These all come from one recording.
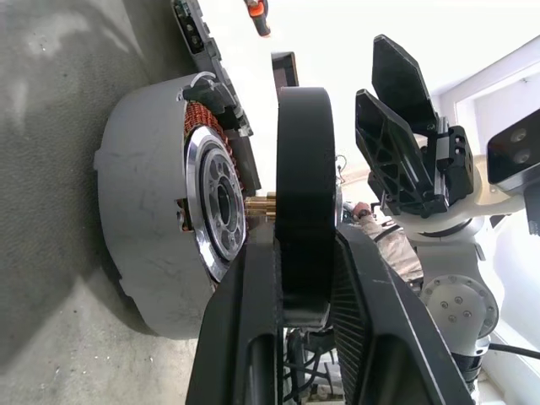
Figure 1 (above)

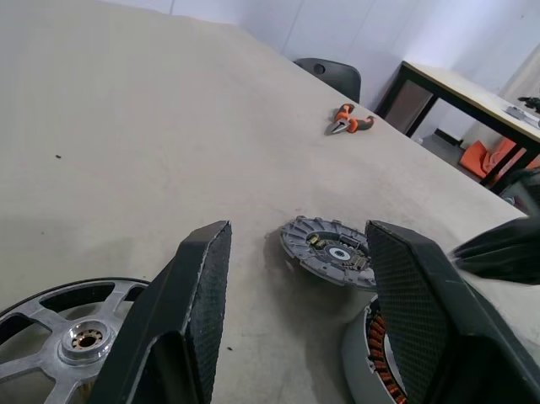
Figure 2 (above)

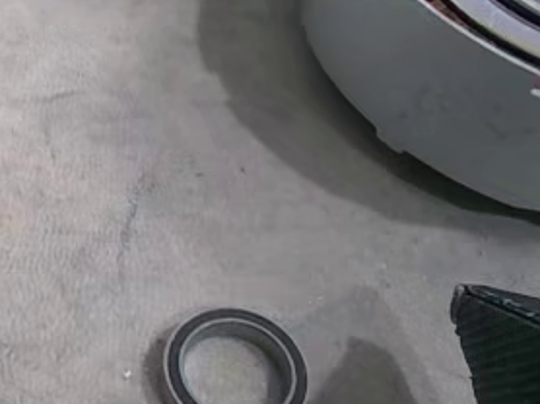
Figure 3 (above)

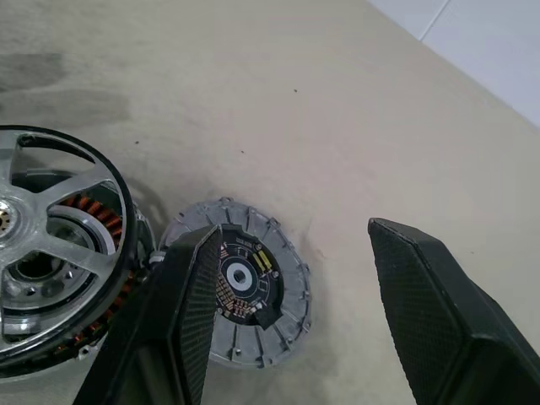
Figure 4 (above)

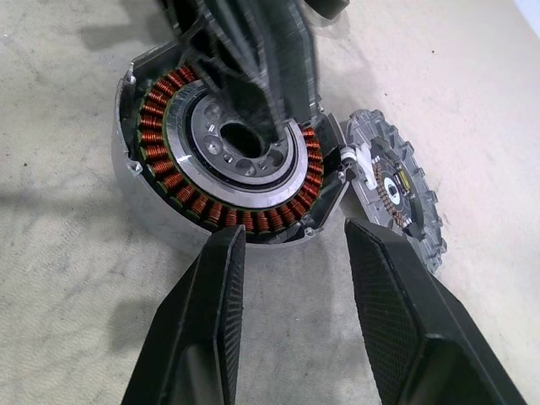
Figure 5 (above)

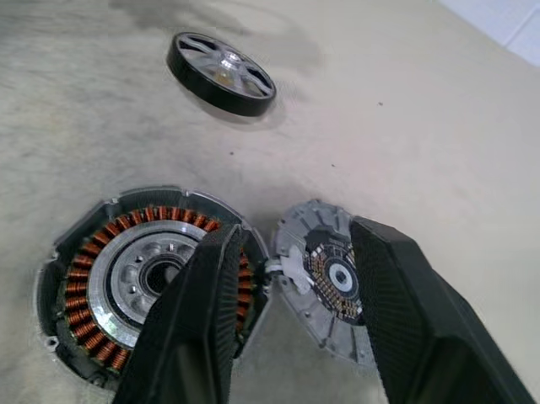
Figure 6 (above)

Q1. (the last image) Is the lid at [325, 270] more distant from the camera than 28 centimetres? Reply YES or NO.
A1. NO

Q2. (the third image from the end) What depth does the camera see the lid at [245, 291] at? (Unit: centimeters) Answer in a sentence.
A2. The depth is 17.6 centimetres.

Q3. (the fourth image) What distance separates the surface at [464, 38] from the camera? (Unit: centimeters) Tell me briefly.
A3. Roughly 51.4 centimetres.

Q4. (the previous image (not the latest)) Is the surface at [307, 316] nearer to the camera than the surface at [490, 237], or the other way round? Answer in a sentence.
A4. The surface at [307, 316] is nearer the lens.

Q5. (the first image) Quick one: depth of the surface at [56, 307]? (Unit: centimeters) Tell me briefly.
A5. 8.1 centimetres from the camera.

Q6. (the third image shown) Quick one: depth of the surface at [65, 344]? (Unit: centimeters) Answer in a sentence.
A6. I'd estimate 9.9 centimetres.

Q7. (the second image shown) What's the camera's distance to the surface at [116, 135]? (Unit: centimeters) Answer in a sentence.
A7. The surface at [116, 135] sits about 26.5 centimetres away.

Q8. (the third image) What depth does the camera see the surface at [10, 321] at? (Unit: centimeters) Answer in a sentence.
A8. It's 9.9 centimetres away.

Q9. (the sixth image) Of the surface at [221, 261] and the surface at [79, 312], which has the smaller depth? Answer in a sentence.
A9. Pretty sure it's the surface at [221, 261].

